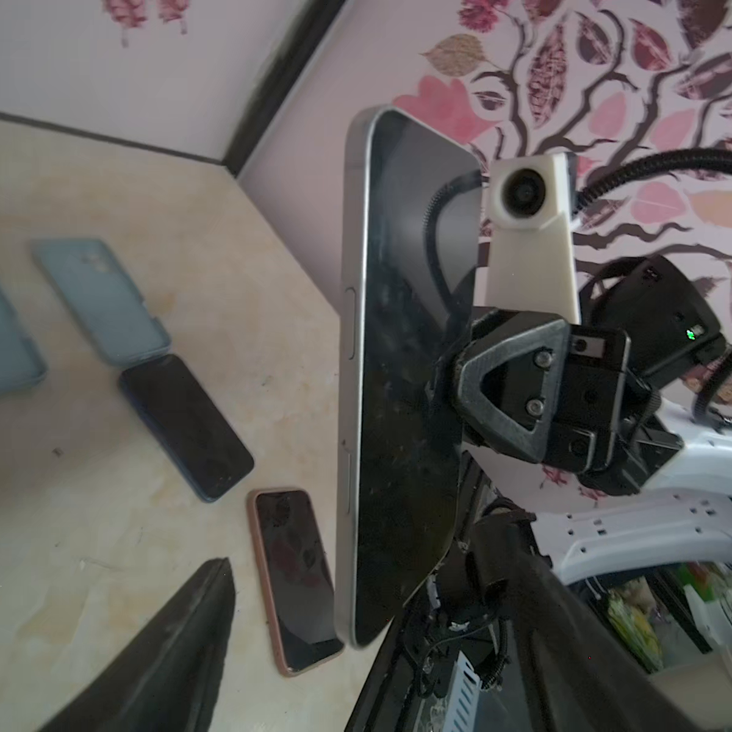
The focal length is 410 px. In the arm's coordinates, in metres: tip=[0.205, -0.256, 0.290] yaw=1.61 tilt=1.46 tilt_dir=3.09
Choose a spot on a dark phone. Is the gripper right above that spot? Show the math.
Dark phone: at (186, 424)
Where the gripper would land: below the picture
Error right in the picture ≈ -0.015 m
Error up in the picture ≈ 0.247 m
Picture right, in the arm's axes = (cos(yaw), sin(yaw)) = (cos(1.61), sin(1.61)) = (-0.039, 0.999)
Picture up, in the arm's axes = (-sin(yaw), cos(yaw)) = (-0.999, -0.039)
Move = error right × picture right + error up × picture up = -0.015 × (-0.039, 0.999) + 0.247 × (-0.999, -0.039) = (-0.246, -0.025) m
Goal = tip + move = (0.205, -0.256) + (-0.246, -0.025) = (-0.041, -0.281) m
Length of the move = √((-0.246)² + (-0.025)²) = 0.247 m
Lined up (within 0.02 m)? 0.247 ≥ 0.02, so no
